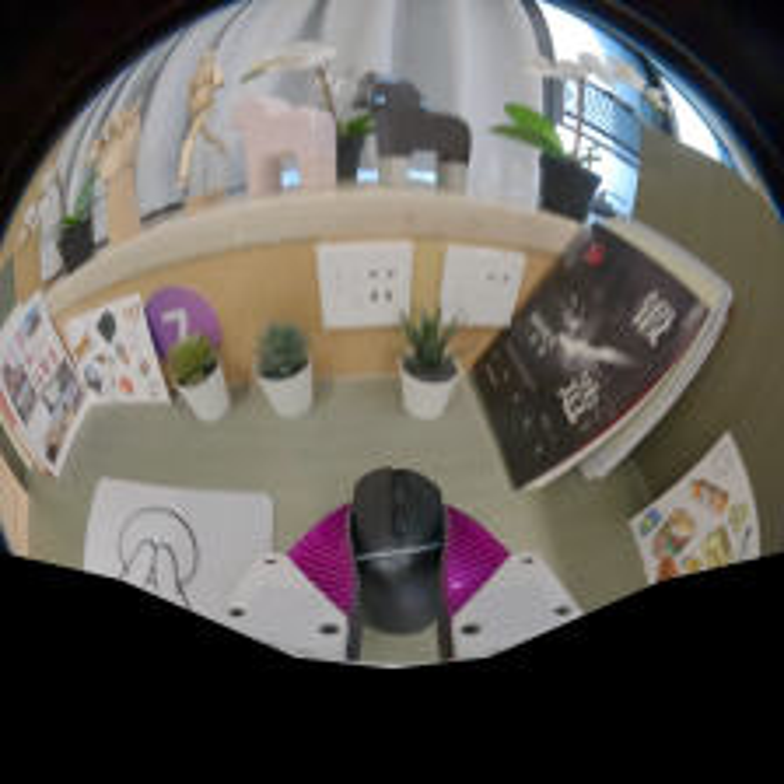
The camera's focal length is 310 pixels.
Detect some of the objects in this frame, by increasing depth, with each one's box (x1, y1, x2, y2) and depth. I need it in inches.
- black book: [472, 224, 710, 486]; 9.1 in
- small potted succulent: [168, 332, 231, 424]; 10.4 in
- purple round sign: [147, 287, 220, 357]; 10.5 in
- small potted succulent: [256, 322, 312, 416]; 10.7 in
- white power outlet: [315, 242, 413, 329]; 10.9 in
- white power outlet: [441, 245, 525, 326]; 11.4 in
- small potted succulent: [399, 308, 462, 420]; 12.0 in

